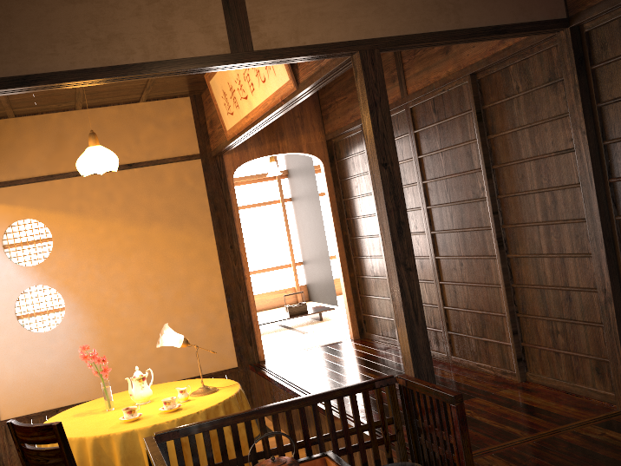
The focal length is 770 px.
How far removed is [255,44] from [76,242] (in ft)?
13.2

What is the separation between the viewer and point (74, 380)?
6849 millimetres

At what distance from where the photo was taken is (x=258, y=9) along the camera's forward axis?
344 cm

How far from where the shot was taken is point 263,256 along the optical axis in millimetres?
16056

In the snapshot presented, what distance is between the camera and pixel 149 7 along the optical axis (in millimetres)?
3298

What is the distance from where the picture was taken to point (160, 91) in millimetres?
6823

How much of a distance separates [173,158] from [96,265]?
3.99ft

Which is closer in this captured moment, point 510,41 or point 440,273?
point 510,41

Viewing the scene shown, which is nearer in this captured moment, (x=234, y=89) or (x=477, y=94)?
(x=477, y=94)

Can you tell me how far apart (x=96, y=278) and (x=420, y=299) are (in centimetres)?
412

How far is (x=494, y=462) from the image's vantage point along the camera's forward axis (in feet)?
11.8

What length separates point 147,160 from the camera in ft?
23.3

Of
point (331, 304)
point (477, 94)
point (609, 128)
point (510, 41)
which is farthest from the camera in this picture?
point (331, 304)

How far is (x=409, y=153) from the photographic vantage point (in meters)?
5.95

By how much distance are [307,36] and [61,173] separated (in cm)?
405

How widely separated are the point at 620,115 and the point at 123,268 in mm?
4653

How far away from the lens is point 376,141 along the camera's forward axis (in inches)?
141

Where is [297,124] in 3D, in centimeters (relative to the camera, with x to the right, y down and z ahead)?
(-13, -106, 755)

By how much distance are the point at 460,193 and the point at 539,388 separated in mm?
1413

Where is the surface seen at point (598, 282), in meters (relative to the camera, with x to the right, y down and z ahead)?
(1.51, 0.26, 4.03)

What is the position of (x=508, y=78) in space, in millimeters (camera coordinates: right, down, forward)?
(1184, -922, 4617)

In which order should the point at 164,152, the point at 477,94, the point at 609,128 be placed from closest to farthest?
the point at 609,128, the point at 477,94, the point at 164,152

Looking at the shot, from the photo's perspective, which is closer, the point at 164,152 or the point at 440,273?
the point at 440,273
